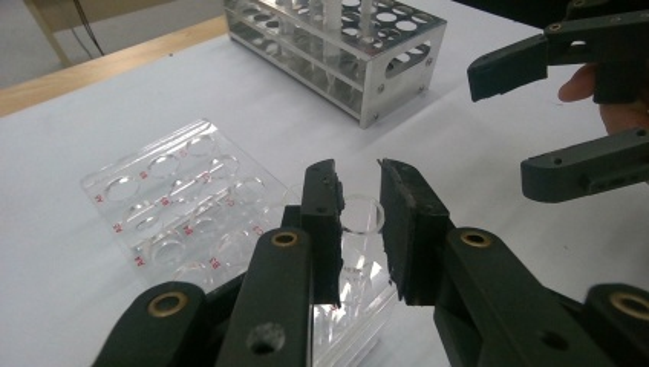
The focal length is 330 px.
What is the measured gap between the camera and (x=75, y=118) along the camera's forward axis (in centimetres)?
32.5

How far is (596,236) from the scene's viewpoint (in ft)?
0.77

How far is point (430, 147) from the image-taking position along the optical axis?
0.971 feet

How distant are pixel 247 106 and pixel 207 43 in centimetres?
15.1

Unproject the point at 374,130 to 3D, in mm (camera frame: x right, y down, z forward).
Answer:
(47, -49, 311)

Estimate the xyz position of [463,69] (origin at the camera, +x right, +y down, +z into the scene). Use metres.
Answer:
(0.160, -0.132, 0.382)

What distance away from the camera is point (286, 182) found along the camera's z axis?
0.883 feet

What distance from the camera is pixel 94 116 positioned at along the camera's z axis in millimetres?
326

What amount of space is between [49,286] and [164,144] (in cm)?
12.2

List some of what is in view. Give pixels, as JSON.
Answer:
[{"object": "clear plastic rack", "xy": [167, 207]}, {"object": "clear glass test tube", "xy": [360, 214]}]

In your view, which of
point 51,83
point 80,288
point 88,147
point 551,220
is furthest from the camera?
point 51,83

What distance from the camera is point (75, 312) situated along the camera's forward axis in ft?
0.66

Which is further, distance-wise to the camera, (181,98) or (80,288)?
(181,98)

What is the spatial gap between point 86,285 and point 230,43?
0.32 m

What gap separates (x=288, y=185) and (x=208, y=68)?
0.21 m

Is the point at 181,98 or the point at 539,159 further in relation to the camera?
the point at 181,98

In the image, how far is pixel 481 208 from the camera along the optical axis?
251mm

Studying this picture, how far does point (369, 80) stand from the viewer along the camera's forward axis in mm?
275
